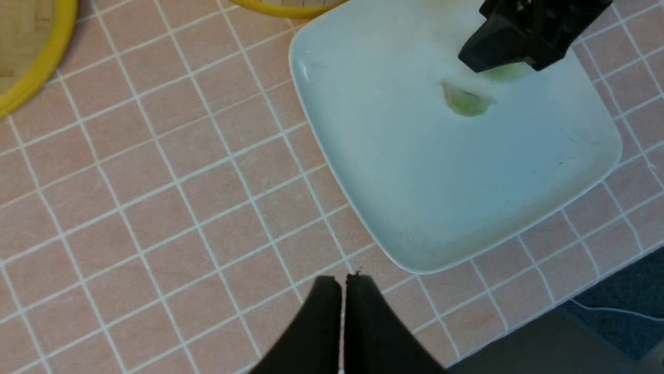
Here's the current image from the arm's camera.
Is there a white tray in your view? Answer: Yes, there is a white tray with rounded corners.
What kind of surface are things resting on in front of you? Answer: A pink surface with a white grid pattern
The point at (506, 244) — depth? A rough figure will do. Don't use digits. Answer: Forty-one centimetres.
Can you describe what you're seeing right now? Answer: I'm looking down at a white tray with small pale green items on it, with a dark object held over its top edge, yellow-rimmed items nearby and a dark gripper at the bottom.
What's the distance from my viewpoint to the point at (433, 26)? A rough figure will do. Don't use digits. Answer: Forty-two centimetres.
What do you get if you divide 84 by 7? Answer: It's 12
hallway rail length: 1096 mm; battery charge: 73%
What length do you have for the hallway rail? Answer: The hallway rail is 1096 mm long.
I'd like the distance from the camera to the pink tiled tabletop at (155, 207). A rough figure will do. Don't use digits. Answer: Thirty-eight centimetres.
